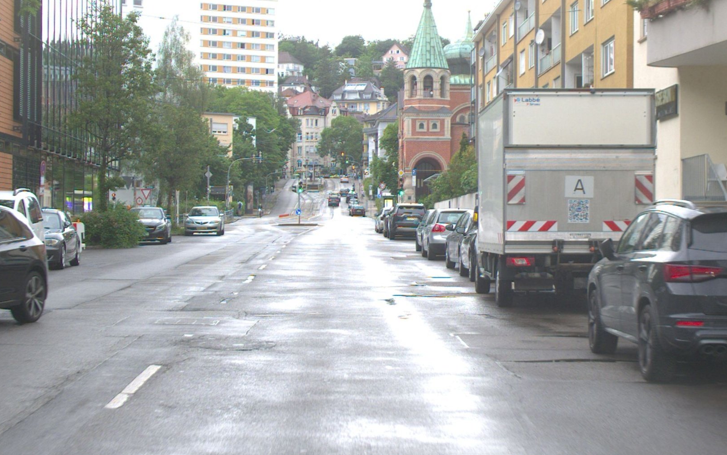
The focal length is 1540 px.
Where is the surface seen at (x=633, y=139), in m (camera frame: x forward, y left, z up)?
(21.62, -3.78, 1.22)

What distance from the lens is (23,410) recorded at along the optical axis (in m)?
11.2

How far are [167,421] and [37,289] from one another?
322 inches

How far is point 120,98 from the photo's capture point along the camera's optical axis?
5347cm

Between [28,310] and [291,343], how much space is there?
5.49m

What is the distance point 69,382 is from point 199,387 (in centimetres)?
111

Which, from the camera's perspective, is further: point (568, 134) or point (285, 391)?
point (568, 134)

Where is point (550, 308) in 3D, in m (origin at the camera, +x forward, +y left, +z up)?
(21.90, -2.66, -1.15)

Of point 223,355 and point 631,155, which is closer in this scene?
point 223,355

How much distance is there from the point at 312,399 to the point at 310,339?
5.04 m

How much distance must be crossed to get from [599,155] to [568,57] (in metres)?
55.0

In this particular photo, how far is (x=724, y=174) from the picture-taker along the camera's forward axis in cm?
3094

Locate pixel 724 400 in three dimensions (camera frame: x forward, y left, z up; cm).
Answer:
(1255, -293, -140)

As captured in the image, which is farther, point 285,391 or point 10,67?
point 10,67

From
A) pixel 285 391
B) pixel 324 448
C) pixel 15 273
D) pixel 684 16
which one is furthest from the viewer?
pixel 684 16

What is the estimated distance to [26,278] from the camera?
59.6 feet

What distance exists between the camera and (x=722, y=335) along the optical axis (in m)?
12.9

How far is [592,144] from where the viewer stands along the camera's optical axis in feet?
70.8

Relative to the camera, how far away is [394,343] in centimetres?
1647

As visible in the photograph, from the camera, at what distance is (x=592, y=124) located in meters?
21.6

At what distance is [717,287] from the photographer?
13044mm

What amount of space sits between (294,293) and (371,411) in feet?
45.0

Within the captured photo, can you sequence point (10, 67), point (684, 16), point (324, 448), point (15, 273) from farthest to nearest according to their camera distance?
point (10, 67), point (684, 16), point (15, 273), point (324, 448)
